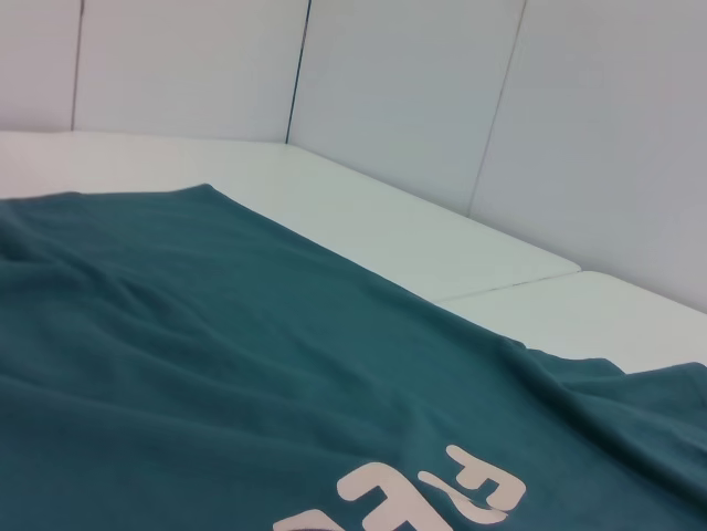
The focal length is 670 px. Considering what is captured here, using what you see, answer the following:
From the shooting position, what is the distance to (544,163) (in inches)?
34.45

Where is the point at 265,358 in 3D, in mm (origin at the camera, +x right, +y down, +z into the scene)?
(-51, 56, 426)

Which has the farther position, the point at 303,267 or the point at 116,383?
the point at 303,267

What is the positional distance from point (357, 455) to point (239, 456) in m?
0.062

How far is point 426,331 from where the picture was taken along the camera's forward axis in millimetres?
528

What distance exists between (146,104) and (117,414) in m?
0.741

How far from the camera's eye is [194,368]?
1.294 feet

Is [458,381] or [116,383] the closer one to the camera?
[116,383]

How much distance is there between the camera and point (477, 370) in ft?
1.581

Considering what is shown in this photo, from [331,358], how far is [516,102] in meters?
0.574

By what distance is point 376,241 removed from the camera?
74.3 centimetres

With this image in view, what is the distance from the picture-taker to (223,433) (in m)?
0.329

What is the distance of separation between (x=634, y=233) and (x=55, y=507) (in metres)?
0.720

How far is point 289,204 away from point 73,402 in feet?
1.662

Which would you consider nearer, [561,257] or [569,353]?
[569,353]

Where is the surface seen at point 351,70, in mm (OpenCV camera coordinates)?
(9, -318, 1075)

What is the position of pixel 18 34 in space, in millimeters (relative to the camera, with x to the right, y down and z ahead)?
(-398, -286, 824)

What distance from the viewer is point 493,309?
24.42 inches

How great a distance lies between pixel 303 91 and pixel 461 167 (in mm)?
342

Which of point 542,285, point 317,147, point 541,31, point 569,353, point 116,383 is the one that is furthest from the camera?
point 317,147

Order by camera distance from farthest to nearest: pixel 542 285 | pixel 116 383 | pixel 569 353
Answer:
pixel 542 285
pixel 569 353
pixel 116 383

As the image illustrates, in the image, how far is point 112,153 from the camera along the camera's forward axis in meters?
0.850

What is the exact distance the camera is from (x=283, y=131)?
3.839 feet
